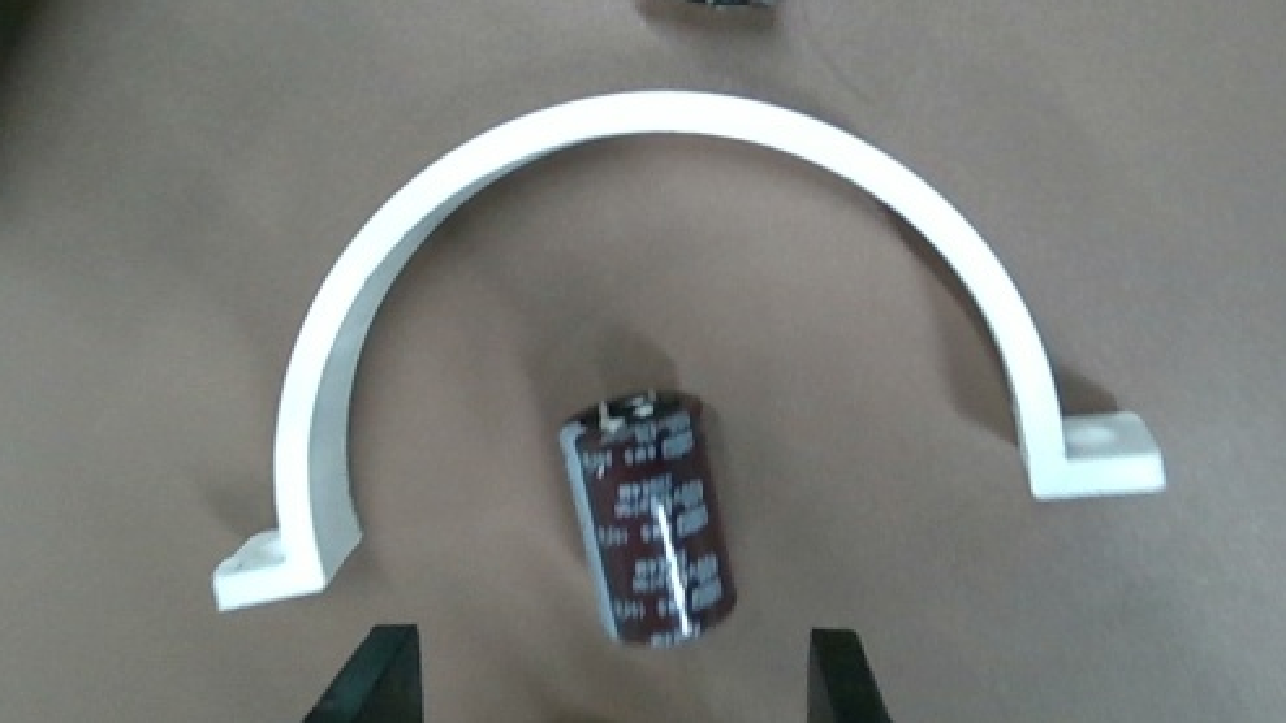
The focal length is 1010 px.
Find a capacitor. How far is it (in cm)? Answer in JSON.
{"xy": [646, 521], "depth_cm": 20.2}
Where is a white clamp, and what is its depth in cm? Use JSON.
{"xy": [672, 115], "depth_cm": 18.9}
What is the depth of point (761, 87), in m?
0.21
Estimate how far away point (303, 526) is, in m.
0.21
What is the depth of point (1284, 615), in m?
0.22
